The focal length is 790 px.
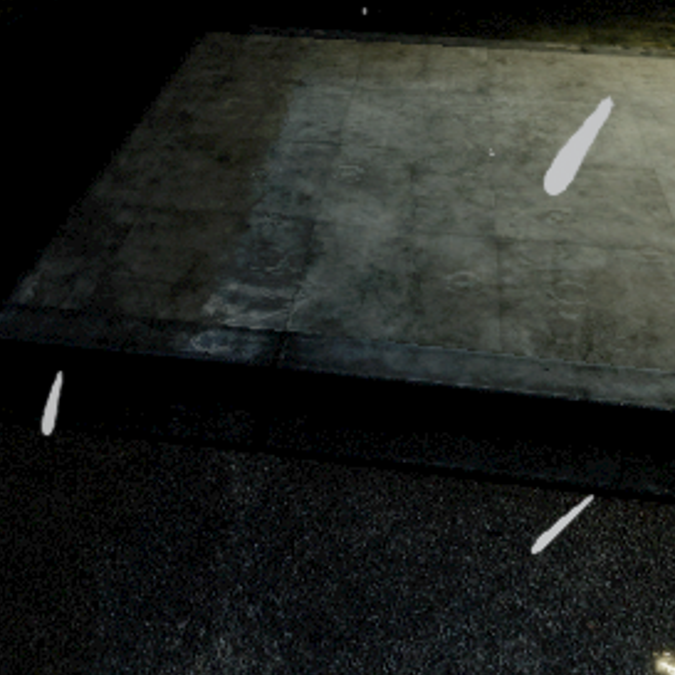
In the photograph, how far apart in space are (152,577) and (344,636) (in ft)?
3.08

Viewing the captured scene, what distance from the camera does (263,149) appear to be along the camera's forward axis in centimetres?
650

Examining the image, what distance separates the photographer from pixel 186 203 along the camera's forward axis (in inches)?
228

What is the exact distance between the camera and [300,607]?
11.5 feet

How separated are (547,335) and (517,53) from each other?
4.68 m

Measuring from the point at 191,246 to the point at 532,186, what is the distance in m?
2.63

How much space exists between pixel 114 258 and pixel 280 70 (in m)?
3.49

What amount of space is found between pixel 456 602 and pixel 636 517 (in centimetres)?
109

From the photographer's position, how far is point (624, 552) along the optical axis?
151 inches

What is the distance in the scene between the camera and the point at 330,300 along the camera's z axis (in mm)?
4909

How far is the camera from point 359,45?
27.7 feet

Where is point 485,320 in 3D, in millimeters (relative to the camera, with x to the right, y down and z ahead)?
(872, -95, 4809)

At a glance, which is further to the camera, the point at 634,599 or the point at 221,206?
the point at 221,206

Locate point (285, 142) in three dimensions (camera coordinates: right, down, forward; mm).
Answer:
(-453, -1603, 6618)

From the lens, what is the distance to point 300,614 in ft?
11.4

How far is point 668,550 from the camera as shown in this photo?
12.7 ft

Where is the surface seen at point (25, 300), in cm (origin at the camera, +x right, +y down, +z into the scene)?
(-193, -22, 480)

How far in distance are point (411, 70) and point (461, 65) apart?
52 cm

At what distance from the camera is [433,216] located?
5747 mm
